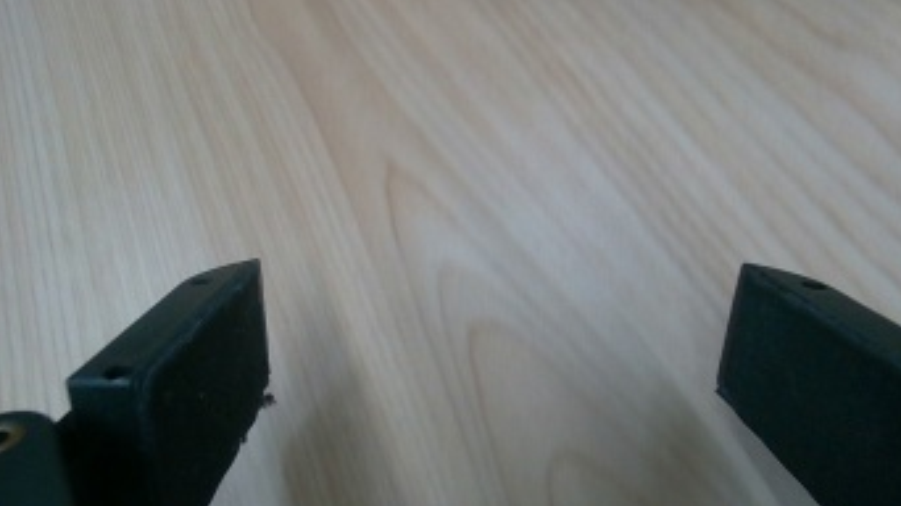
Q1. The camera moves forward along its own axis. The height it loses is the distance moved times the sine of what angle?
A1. 58°.

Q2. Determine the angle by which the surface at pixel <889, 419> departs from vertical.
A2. 7°.

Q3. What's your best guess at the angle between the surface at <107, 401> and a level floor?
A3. 46°.

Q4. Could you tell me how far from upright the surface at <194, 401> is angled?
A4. 2°.

